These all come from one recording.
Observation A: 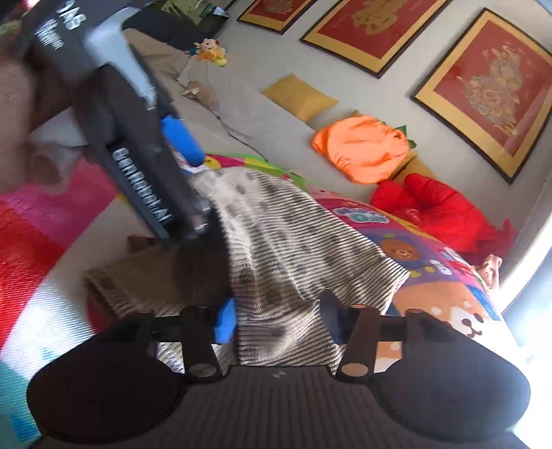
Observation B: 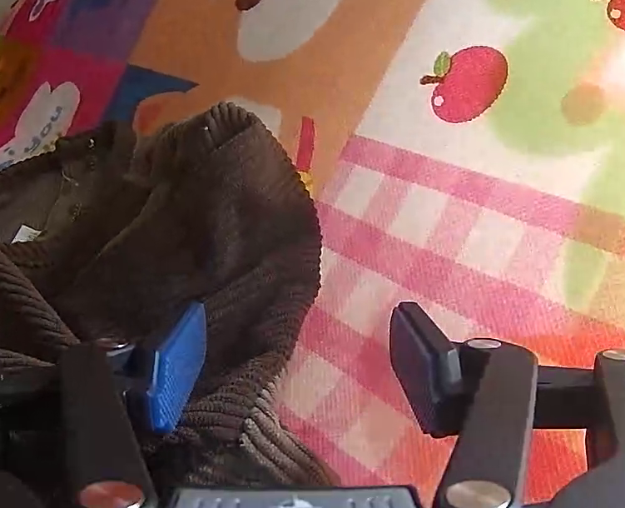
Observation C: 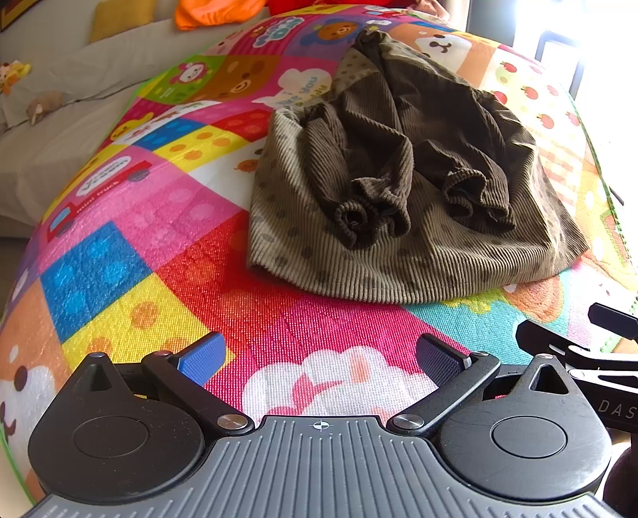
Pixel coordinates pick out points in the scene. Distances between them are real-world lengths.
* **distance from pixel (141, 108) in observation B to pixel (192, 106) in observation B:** 48 mm
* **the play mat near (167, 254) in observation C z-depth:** 233 mm
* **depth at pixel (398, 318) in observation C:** 202 mm
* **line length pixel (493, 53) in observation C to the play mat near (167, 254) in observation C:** 614 mm
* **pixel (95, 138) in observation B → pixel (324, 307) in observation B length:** 195 mm
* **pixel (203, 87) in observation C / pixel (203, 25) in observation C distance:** 516 mm
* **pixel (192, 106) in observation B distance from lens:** 270 mm
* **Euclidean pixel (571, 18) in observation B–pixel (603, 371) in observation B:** 127 mm
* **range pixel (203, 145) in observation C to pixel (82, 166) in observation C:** 541 mm
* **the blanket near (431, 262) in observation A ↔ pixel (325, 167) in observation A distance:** 746 mm
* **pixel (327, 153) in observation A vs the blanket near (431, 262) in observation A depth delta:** 635 mm
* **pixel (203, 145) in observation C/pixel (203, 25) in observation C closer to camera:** pixel (203, 145) in observation C
